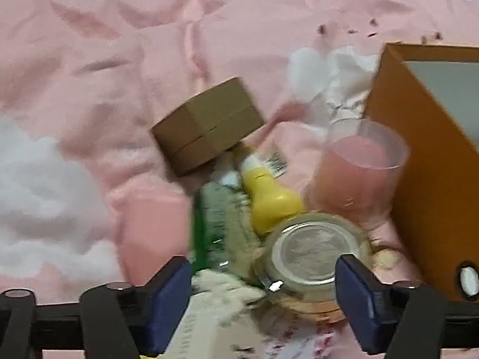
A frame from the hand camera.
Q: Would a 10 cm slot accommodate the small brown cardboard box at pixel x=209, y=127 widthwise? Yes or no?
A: Yes.
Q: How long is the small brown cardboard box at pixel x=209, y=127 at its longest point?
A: Around 8.1 cm.
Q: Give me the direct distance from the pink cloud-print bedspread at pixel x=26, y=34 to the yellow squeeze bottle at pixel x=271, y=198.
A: Around 21.3 cm.
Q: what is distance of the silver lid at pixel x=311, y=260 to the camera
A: Around 27.1 cm.
